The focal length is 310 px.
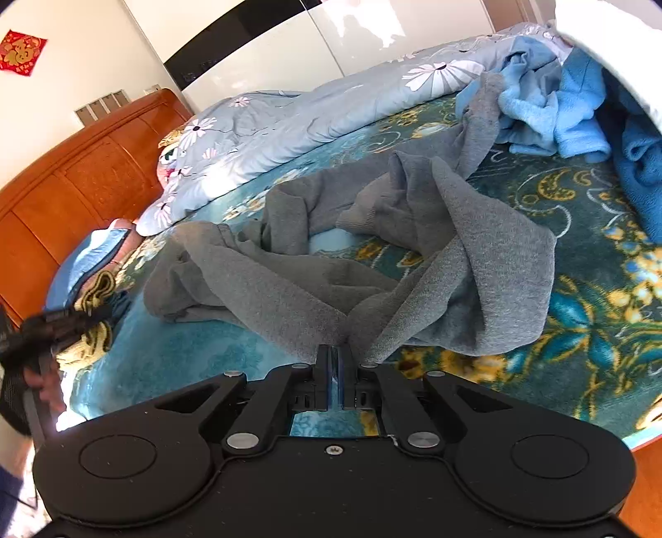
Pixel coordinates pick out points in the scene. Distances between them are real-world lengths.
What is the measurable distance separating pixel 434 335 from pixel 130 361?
460mm

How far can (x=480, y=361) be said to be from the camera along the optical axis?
0.173 meters

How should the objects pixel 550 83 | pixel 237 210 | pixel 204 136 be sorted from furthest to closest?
1. pixel 204 136
2. pixel 237 210
3. pixel 550 83

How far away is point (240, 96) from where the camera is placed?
145.2 cm

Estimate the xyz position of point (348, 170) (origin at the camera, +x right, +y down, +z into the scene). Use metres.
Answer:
(0.017, -0.149, 0.418)

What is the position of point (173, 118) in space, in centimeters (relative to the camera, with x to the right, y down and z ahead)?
(-97.9, -94.4, 147.9)

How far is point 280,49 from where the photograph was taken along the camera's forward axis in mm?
1537

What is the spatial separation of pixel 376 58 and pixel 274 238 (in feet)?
5.854

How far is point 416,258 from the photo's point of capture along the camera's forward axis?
0.258 metres

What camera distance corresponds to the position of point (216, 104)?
140.9 centimetres

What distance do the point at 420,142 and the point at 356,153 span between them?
20.4 cm

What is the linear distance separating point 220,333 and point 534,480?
0.335 meters

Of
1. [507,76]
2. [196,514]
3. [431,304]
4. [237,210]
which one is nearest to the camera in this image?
[196,514]

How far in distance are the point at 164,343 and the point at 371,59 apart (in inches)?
74.68

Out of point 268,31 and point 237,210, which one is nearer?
point 237,210

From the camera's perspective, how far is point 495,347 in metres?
0.132

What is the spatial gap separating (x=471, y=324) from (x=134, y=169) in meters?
1.565

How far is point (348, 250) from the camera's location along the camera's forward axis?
31.8 centimetres

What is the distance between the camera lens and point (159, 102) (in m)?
1.415

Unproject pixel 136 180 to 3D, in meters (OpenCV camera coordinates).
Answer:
(-0.949, -0.454, 1.185)

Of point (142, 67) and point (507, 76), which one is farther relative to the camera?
point (142, 67)

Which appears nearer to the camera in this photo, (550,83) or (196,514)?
(196,514)

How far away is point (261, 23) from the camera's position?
1.405 meters
